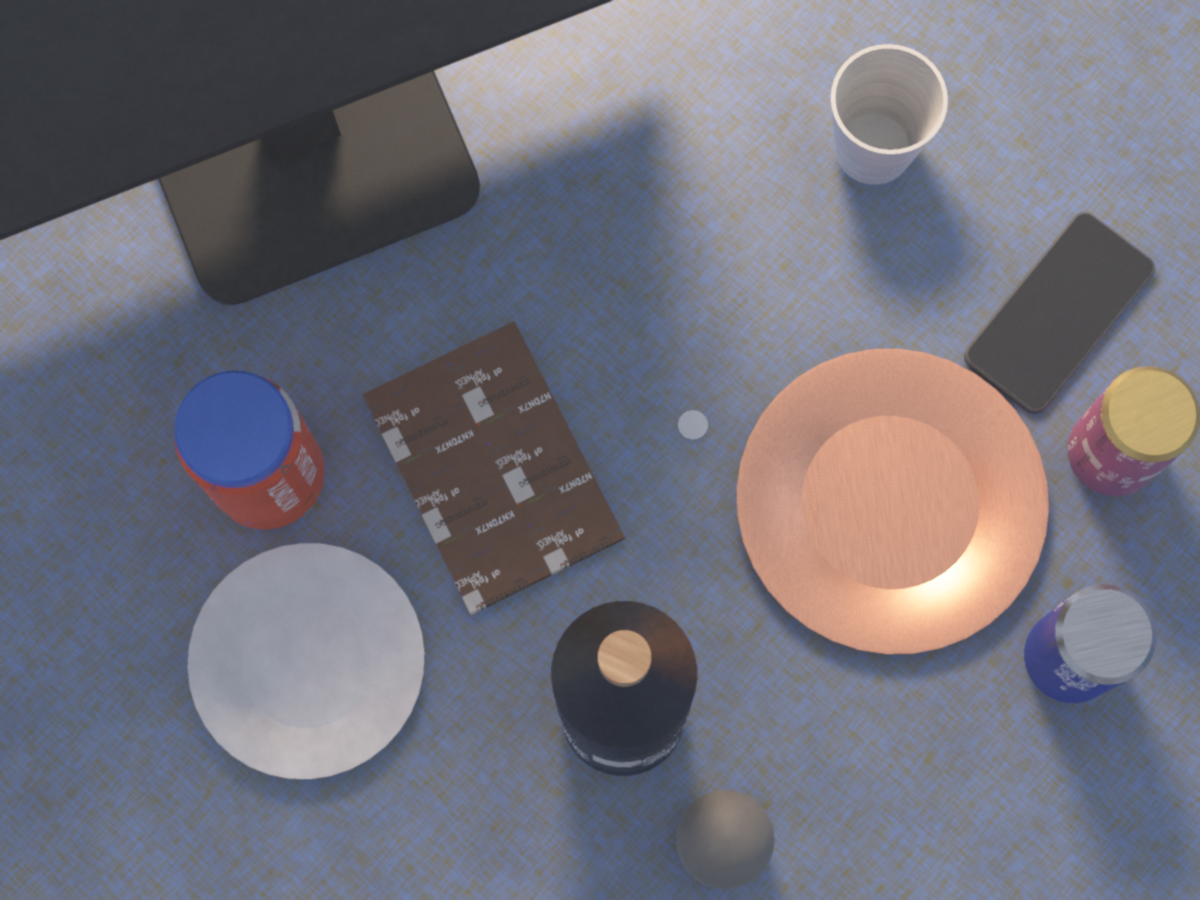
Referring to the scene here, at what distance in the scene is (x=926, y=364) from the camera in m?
1.58

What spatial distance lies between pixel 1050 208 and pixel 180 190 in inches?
25.29

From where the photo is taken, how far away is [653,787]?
1.53 m

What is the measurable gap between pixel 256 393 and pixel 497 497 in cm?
20.9

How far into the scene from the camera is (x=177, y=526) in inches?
61.80

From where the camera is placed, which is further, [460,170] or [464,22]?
[460,170]

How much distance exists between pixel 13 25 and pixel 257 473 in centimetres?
32.9

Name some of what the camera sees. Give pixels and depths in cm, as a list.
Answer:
- book (493, 467): 156.7 cm
- monitor (234, 87): 145.1 cm

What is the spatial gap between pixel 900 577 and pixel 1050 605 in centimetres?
10.8

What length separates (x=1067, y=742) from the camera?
1531mm

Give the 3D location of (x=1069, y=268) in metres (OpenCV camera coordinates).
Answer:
(0.343, -0.132, 1.598)

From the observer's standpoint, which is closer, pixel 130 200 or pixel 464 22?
pixel 464 22

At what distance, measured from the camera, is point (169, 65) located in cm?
138.3

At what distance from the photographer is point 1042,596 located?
1553 millimetres

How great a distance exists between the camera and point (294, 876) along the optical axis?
4.970 ft

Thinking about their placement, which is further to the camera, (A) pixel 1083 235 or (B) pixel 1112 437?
(A) pixel 1083 235

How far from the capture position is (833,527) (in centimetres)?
156.1

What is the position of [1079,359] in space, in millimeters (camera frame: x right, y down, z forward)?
(347, -65, 1583)
